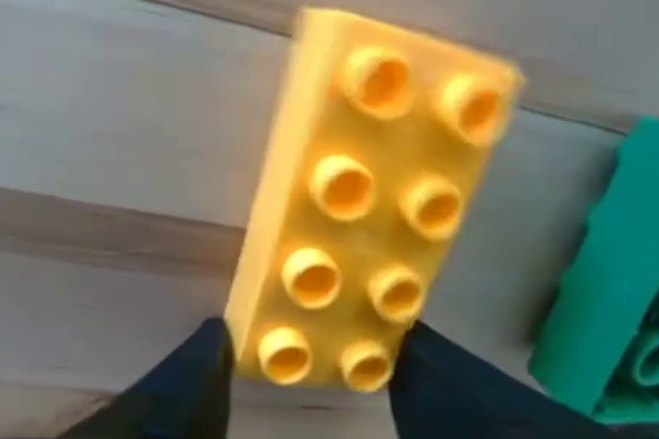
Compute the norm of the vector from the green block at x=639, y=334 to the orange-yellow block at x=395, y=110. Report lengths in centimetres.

About 6.9 cm apart.

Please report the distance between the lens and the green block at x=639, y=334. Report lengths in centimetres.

Depth: 9.5 cm.

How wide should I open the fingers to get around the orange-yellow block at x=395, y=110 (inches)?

Somewhere near 1.3 in.

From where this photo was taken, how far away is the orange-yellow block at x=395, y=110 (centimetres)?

7.3 cm, roughly.

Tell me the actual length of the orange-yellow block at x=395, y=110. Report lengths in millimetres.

Approximately 61 mm.

